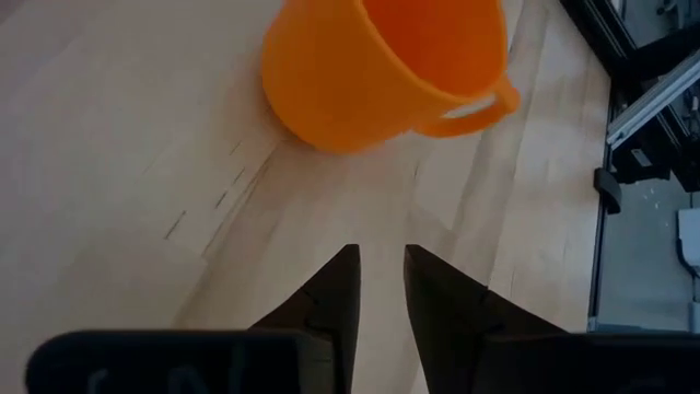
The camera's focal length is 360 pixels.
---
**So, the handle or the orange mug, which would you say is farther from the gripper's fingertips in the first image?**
the handle

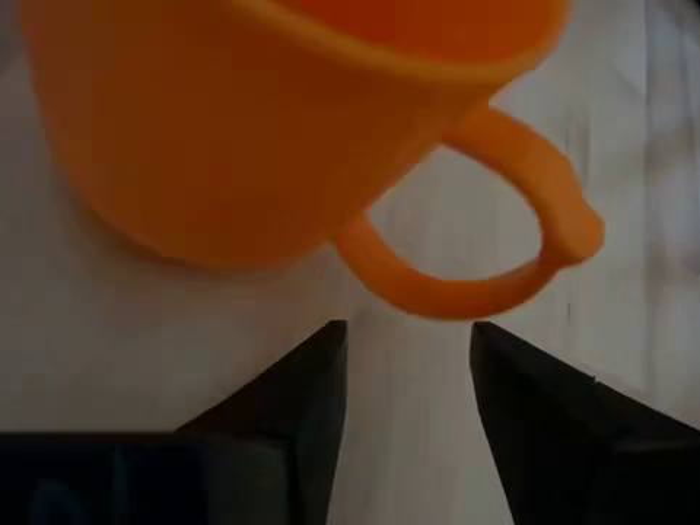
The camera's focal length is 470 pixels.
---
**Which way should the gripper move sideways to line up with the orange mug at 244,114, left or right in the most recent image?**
left

